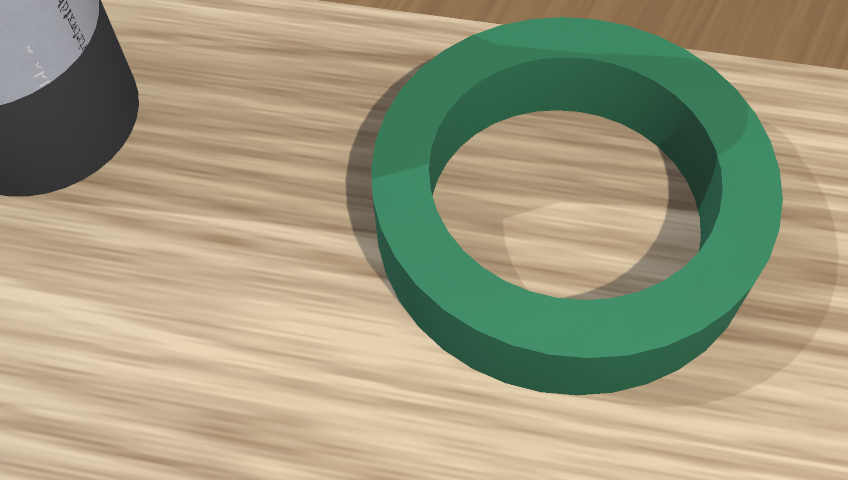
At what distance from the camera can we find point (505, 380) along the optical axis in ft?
0.802

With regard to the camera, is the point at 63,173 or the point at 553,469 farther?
the point at 63,173

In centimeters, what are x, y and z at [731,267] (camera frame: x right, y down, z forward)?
(7.5, 0.7, 23.5)

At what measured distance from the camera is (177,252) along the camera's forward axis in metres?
0.267

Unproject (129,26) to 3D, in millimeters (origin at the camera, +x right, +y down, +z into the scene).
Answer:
(-95, -69, 309)

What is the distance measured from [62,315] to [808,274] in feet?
0.662

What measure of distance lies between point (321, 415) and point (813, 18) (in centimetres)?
53.2

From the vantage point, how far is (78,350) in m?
0.252

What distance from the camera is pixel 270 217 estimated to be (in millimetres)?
272

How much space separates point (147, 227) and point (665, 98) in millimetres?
150

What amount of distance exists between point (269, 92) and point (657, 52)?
0.381 ft

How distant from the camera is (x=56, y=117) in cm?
25.6

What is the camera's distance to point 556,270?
26.2 cm

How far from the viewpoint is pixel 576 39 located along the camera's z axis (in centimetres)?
27.2

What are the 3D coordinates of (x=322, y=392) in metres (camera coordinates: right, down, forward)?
(-0.026, 0.039, 0.245)

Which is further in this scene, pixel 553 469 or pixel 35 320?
pixel 35 320

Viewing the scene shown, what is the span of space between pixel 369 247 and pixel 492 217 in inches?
1.41

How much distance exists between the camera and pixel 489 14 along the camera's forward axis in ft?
2.138

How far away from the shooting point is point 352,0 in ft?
2.166

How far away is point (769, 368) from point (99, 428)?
6.75 inches
